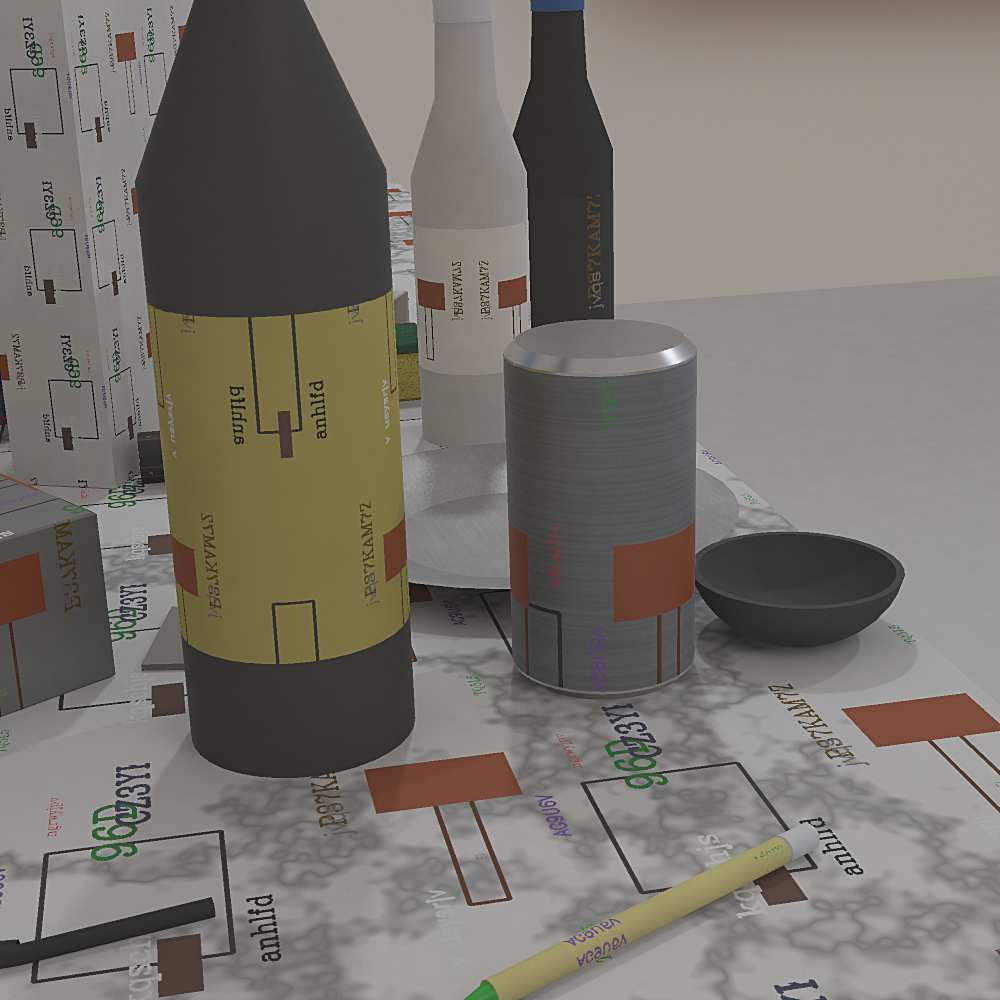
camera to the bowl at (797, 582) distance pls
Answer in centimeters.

64.3

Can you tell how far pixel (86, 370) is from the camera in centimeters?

78.9

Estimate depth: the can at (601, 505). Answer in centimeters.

54.0

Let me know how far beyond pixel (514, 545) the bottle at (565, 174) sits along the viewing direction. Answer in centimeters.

33.5

